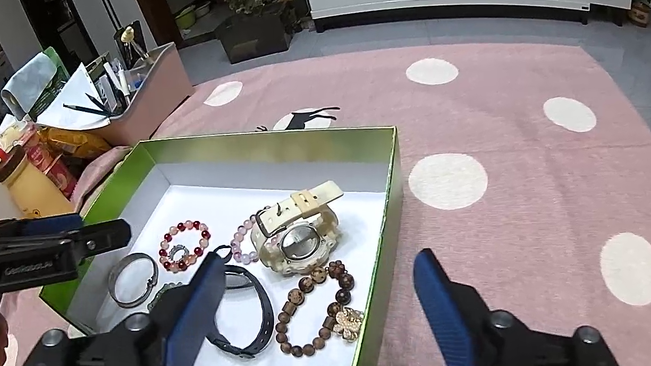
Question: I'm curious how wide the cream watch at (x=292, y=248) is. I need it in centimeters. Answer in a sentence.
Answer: The cream watch at (x=292, y=248) is approximately 6.3cm in width.

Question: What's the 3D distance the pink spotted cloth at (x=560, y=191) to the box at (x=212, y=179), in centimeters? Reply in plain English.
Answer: Straight-line distance, the pink spotted cloth at (x=560, y=191) to the box at (x=212, y=179): 34.4cm.

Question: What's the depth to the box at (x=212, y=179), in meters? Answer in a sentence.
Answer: The distance between the lens and the box at (x=212, y=179) is 0.335m.

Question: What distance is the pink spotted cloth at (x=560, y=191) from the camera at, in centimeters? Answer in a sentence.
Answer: The pink spotted cloth at (x=560, y=191) sits 23.4cm from the camera.

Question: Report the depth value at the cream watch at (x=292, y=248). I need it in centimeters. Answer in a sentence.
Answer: The camera sees the cream watch at (x=292, y=248) at a depth of 24.7cm.

